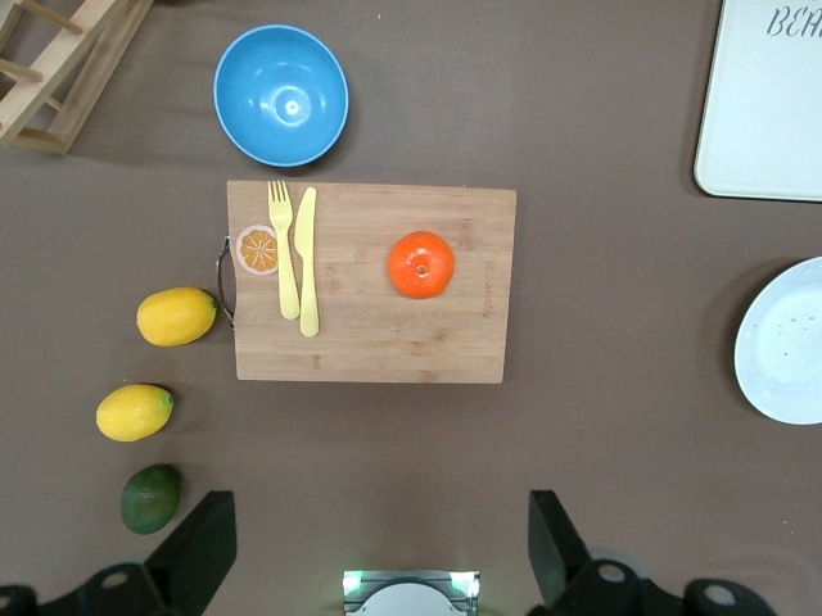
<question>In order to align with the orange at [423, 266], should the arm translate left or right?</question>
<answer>Right.</answer>
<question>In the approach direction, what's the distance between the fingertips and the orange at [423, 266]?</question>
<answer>14.9 in.</answer>
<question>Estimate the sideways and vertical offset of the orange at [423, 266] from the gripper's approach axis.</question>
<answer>Right: 0.7 in, up: 3.2 in.</answer>
